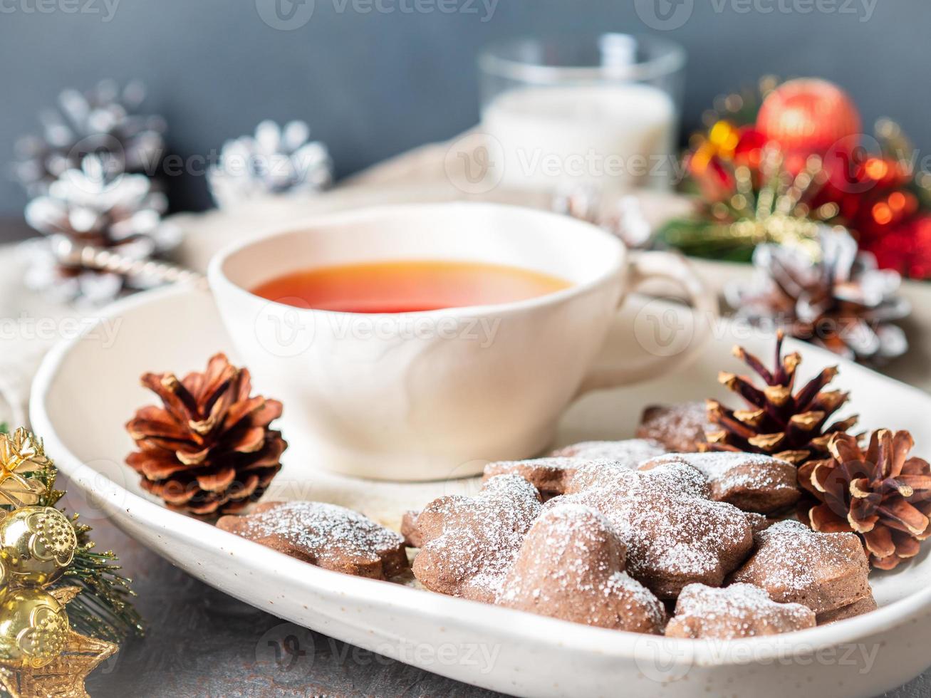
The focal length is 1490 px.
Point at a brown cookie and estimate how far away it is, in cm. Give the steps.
Location: (666, 524)
Edges: (575, 476), (742, 561)
Size in the image = √((742 - 575)² + (561 - 476)²) = 187 px
Actual size ≈ 4.1 cm
Depth = focal length × actual size / size in the image = 1490 × 4.1 / 187 = 32.7 cm
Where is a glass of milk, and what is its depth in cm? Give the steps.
Location: (583, 112)
Edges: (482, 114), (678, 110)
Size in the image = √((678 - 482)² + (114 - 110)²) = 196 px
Actual size ≈ 8.6 cm
Depth = focal length × actual size / size in the image = 1490 × 8.6 / 196 = 65.4 cm
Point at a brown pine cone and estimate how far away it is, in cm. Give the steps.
Location: (206, 441)
Edges: (185, 376), (230, 512)
Size in the image = √((230 - 185)² + (512 - 376)²) = 143 px
Actual size ≈ 3.6 cm
Depth = focal length × actual size / size in the image = 1490 × 3.6 / 143 = 37.5 cm
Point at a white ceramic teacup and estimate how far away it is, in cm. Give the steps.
Location: (436, 352)
Edges: (242, 360), (715, 307)
Size in the image = √((715 - 242)² + (360 - 307)²) = 476 px
Actual size ≈ 12.6 cm
Depth = focal length × actual size / size in the image = 1490 × 12.6 / 476 = 39.4 cm
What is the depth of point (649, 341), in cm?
46.7
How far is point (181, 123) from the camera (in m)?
0.777
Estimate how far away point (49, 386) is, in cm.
39.9
